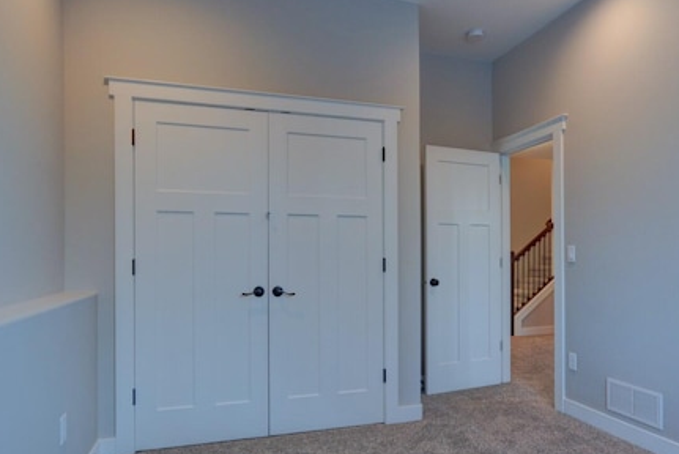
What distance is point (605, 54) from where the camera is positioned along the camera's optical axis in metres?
2.84

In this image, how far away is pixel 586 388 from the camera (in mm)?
2881

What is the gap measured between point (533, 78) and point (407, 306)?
7.19 ft

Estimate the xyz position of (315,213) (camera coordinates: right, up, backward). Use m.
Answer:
(-0.14, 0.09, -2.97)

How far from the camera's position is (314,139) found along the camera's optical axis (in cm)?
299

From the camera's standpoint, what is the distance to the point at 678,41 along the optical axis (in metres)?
2.36

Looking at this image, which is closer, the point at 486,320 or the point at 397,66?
the point at 397,66

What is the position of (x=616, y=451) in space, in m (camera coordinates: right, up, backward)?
(1.68, -1.36, -2.41)

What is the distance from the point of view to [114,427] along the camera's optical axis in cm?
266

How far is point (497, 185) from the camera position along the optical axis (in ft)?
12.7

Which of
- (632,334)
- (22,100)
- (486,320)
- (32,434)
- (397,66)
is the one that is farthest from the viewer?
(486,320)

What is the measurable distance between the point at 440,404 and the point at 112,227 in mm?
2609

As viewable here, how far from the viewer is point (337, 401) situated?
116 inches

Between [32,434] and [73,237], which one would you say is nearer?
[32,434]

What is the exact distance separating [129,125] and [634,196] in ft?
10.3

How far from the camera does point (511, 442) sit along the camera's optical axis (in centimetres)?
259

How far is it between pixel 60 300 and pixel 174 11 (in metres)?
1.83

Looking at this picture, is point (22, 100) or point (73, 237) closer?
point (22, 100)

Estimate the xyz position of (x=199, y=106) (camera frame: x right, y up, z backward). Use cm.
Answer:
(-86, 75, -284)

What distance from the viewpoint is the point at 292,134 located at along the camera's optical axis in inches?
116

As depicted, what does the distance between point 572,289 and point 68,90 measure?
3.53 metres

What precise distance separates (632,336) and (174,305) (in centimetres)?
289

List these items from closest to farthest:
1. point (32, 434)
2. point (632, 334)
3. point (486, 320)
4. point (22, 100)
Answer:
point (32, 434)
point (22, 100)
point (632, 334)
point (486, 320)
